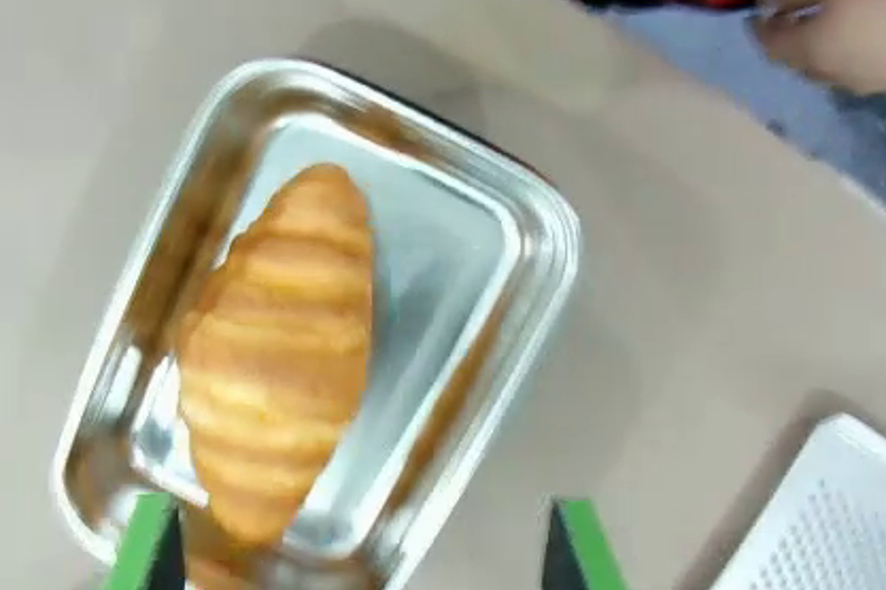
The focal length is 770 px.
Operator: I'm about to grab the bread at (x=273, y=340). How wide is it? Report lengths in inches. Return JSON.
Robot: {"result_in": 2.6}
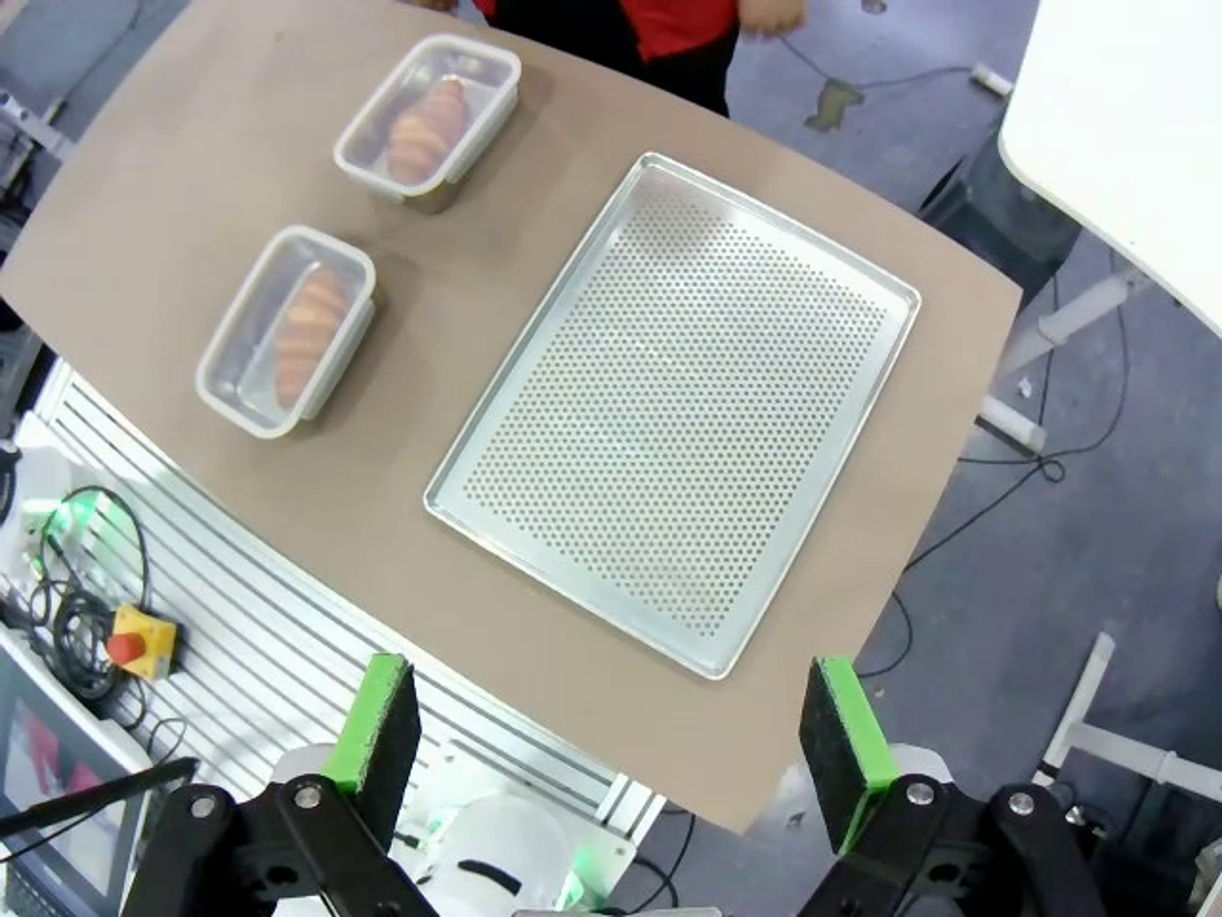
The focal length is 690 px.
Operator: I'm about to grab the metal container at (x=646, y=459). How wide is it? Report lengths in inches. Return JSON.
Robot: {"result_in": 12.2}
